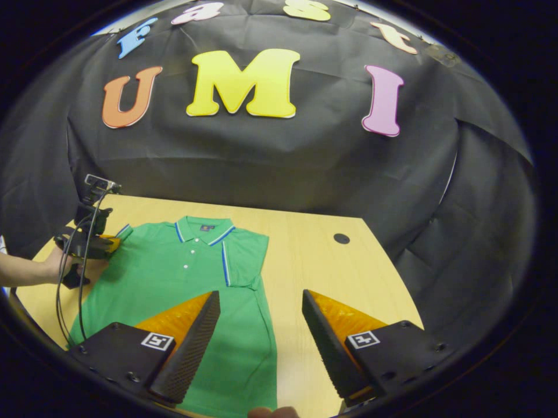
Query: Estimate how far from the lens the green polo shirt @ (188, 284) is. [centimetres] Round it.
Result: 33 cm
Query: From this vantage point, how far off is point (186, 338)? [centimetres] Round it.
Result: 6 cm
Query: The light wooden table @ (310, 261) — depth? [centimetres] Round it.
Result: 45 cm
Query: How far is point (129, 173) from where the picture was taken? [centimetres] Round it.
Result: 55 cm
